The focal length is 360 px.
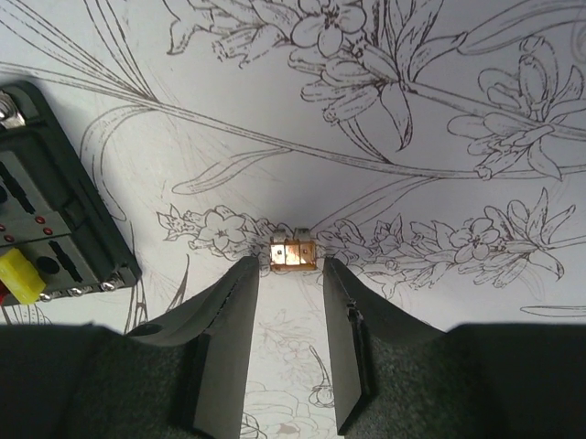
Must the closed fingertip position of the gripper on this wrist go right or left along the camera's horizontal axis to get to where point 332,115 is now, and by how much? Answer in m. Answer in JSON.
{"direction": "right", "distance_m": 0.018}

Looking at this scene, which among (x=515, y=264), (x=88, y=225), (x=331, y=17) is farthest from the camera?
(x=515, y=264)

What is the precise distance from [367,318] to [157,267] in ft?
0.34

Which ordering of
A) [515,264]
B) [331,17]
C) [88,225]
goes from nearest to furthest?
[331,17], [88,225], [515,264]

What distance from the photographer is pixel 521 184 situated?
5.17 inches

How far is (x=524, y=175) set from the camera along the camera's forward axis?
12.9cm

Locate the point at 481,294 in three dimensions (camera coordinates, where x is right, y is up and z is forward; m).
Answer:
(0.083, -0.033, 0.161)

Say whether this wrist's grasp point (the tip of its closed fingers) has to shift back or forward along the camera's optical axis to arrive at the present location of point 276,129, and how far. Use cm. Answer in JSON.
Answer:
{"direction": "back", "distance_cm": 2.7}

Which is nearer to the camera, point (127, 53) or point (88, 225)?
point (127, 53)

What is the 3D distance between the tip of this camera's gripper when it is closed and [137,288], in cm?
6.8

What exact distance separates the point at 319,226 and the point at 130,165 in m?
0.07

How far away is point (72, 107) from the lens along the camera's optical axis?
0.12 m

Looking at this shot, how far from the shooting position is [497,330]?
0.04 meters

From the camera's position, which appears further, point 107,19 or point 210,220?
point 210,220

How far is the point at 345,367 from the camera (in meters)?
0.09

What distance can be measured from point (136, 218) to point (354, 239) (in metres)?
0.09

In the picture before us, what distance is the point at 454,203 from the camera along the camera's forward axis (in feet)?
0.45

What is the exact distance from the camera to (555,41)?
0.349 ft

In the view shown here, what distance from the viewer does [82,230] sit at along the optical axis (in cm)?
12.7

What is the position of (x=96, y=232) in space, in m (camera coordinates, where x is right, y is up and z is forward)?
(-0.074, -0.004, 0.133)

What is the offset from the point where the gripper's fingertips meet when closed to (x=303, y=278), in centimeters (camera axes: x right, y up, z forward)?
(0.9, -0.7, 0.8)

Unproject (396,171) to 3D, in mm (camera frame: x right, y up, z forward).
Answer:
(36, 18, 129)

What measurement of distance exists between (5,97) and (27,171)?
0.02 metres

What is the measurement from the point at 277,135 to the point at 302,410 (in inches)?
6.57

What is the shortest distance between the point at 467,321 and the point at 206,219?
13.0 centimetres

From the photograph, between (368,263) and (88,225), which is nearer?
(88,225)

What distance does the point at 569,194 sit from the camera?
0.13m
